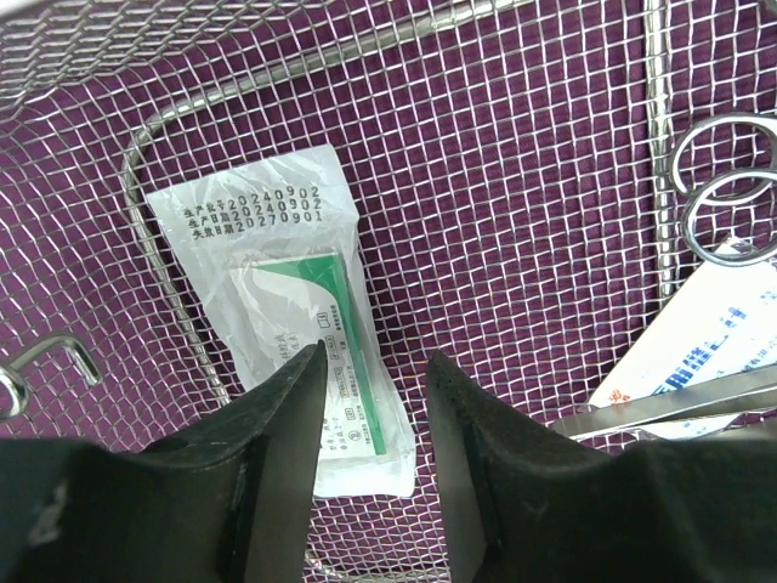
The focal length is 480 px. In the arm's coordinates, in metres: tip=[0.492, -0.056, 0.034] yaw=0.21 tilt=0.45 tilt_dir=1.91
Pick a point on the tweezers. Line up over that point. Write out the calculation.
Tweezers: pixel (743, 391)
Going straight down, the gripper lands at: (375, 346)
Offset right in the image ≈ 0.117 m
Offset up in the image ≈ -0.011 m
Image right, in the arm's axes = (cos(yaw), sin(yaw)) = (cos(0.21), sin(0.21)) = (0.978, 0.208)
Image up, in the arm's axes = (-sin(yaw), cos(yaw)) = (-0.208, 0.978)
Move = offset right × image right + offset up × image up = 0.117 × (0.978, 0.208) + (-0.011) × (-0.208, 0.978) = (0.117, 0.014) m
Goal = tip + move = (0.492, -0.056) + (0.117, 0.014) = (0.609, -0.042) m
Distance to move = √(0.117² + 0.014²) = 0.118 m
Already lined up (within 0.02 m)? 0.118 ≥ 0.02, so no
